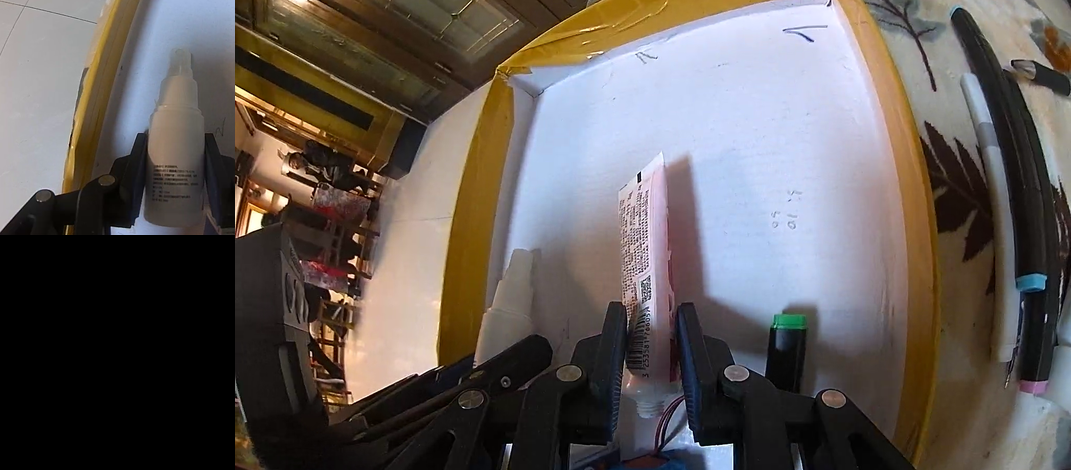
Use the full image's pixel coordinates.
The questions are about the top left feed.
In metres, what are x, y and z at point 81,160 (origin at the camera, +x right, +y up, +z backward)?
(-0.018, -0.021, -0.104)

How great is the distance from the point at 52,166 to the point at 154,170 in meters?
0.54

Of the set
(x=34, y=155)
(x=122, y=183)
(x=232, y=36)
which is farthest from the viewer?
(x=34, y=155)

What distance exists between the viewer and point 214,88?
124mm

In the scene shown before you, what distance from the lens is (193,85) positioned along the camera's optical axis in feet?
0.35

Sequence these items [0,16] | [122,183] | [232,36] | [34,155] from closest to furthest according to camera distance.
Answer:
[122,183], [232,36], [34,155], [0,16]

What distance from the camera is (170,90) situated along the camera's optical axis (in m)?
0.11

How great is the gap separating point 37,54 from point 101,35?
59.7cm

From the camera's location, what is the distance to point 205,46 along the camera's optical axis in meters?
0.12

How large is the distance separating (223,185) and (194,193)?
2.2cm

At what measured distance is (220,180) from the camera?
77 millimetres

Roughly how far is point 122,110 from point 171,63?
0.133ft

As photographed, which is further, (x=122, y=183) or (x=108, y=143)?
(x=108, y=143)

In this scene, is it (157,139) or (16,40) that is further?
(16,40)

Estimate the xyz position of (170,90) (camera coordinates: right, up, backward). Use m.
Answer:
(0.027, 0.014, -0.107)

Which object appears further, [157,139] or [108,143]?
[108,143]

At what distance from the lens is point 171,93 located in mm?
106

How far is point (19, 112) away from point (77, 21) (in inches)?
12.79

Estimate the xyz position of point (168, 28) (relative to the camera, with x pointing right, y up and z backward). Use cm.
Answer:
(3.2, 5.8, -12.9)

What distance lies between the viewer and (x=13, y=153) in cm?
61.3

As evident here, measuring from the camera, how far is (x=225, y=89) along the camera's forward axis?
0.401 ft

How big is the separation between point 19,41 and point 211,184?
721 millimetres

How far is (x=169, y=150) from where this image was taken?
0.10 metres
